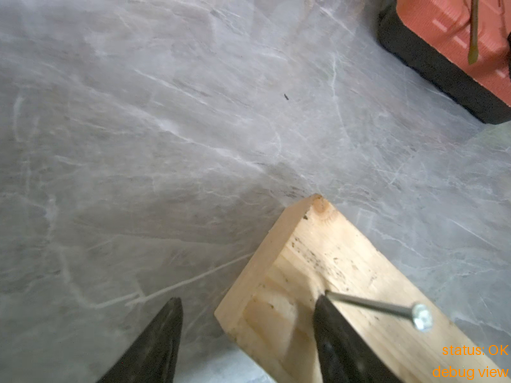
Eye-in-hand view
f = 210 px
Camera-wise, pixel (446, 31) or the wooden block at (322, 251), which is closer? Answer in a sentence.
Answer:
The wooden block at (322, 251) is closer to the camera.
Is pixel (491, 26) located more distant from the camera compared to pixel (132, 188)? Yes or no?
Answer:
Yes.
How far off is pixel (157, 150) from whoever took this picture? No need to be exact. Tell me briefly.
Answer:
About 5 inches.
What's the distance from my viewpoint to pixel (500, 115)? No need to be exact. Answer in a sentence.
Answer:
It's roughly 10 inches from the lens.
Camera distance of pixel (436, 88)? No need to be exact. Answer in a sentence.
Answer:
It's about 10 inches away.
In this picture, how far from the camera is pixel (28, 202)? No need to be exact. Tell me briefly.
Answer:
Maybe 4 inches.
